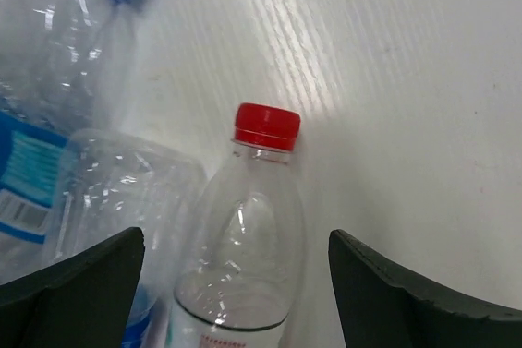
**How distant is the red-capped bottle at (249, 248) from the gripper fingertips? Tell me briefly.**
The red-capped bottle at (249, 248) is 2.9 cm away.

